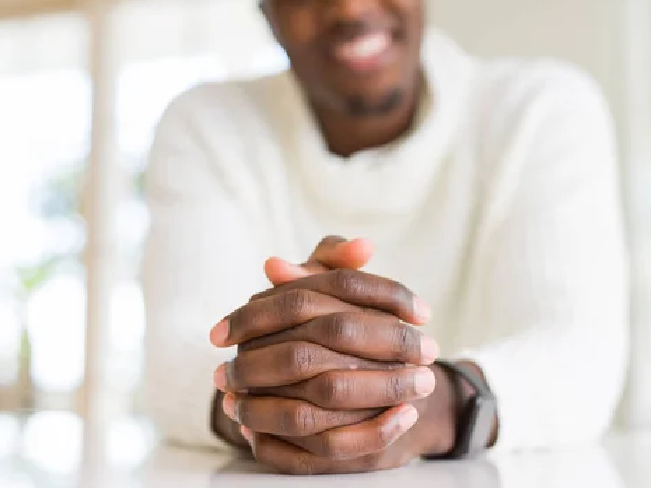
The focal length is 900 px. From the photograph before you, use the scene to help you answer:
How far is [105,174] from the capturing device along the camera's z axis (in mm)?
3641

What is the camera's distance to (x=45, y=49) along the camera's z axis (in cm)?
397

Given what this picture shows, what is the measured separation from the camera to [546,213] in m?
0.99

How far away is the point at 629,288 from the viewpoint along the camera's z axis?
150 cm

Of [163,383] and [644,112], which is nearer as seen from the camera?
[163,383]

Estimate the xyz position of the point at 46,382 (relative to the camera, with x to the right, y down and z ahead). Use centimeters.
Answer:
(-119, 59, 387)

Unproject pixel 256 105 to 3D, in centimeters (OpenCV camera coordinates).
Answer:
(-9, -19, 121)

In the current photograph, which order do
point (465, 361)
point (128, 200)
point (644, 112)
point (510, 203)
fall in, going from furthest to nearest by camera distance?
point (128, 200), point (644, 112), point (510, 203), point (465, 361)

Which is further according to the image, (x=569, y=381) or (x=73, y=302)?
(x=73, y=302)

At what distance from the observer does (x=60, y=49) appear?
3917mm

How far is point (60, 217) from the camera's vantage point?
3884mm

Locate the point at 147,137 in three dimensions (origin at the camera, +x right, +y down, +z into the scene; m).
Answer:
(-0.72, -0.43, 3.64)

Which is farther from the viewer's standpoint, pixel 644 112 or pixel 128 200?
pixel 128 200

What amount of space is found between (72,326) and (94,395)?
350mm

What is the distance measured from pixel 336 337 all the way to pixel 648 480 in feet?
0.84

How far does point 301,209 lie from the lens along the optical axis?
117cm

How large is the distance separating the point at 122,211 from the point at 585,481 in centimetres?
323

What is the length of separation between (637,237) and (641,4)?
0.43 m

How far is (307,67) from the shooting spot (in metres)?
1.10

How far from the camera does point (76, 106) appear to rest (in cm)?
383

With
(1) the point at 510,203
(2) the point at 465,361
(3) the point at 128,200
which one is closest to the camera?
(2) the point at 465,361

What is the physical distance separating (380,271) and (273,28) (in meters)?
0.33

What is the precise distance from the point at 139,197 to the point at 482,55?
232 cm
